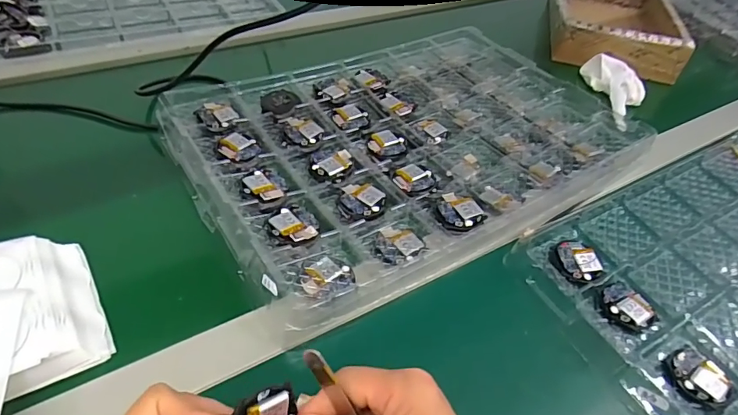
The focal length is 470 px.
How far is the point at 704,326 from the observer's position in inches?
15.02

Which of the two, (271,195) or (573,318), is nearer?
(573,318)

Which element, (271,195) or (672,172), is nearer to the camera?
(271,195)

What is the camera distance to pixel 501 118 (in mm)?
538

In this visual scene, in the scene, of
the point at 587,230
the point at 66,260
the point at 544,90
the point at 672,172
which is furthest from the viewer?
the point at 544,90

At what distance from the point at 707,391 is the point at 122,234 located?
0.509 meters

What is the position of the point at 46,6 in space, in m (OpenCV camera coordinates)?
(-0.434, -0.270, 0.627)

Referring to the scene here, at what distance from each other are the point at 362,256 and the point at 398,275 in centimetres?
4.4

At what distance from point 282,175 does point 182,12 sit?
0.377 metres

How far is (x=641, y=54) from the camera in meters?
0.649

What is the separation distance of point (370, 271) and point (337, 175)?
0.114 meters

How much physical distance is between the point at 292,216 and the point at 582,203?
0.913ft

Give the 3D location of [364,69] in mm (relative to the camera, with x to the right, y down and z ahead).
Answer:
(-5, -171, 575)

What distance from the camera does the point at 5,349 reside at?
271mm

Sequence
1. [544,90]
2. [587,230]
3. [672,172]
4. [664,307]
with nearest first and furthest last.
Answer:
[664,307]
[587,230]
[672,172]
[544,90]

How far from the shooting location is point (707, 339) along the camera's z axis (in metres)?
0.370

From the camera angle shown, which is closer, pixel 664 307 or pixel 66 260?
pixel 66 260

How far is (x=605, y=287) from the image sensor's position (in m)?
0.382

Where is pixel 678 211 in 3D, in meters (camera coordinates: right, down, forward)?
(0.311, 0.004, 0.469)

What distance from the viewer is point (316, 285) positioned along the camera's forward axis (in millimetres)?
353

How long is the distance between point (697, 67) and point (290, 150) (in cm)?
76.1

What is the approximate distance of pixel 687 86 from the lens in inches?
32.91

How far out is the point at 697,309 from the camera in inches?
15.23
